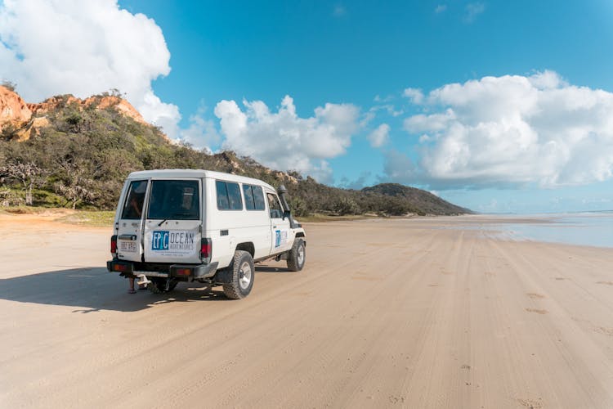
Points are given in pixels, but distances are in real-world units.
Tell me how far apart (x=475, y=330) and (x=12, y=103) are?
8747 centimetres

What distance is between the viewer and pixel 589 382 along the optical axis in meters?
3.56

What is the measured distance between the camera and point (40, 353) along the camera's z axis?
4.17m

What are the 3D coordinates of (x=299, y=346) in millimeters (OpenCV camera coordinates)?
(-92, 1871, 4469)

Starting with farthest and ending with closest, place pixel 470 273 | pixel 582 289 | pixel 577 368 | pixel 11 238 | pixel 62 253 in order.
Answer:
pixel 11 238 > pixel 62 253 > pixel 470 273 > pixel 582 289 > pixel 577 368

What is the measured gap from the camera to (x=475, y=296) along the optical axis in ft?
22.9

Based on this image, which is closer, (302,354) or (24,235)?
(302,354)

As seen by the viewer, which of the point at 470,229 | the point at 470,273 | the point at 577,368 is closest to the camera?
the point at 577,368

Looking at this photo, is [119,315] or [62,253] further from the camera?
[62,253]

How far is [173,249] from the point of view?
19.2ft

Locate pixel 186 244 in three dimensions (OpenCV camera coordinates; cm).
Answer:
(-205, 69, 581)

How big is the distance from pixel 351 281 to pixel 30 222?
23.9 m

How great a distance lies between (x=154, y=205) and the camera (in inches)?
239

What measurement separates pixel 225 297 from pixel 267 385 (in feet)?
12.3

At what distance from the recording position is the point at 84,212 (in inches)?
1117

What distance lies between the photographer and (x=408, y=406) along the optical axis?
311 centimetres

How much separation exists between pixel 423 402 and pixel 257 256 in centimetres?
493

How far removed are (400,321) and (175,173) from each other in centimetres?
467

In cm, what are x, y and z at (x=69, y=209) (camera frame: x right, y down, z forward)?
(-2063, 46, 2942)

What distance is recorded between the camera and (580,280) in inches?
338

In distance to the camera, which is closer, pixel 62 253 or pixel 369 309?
pixel 369 309

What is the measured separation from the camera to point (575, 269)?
402 inches

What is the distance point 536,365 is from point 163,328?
4986 millimetres
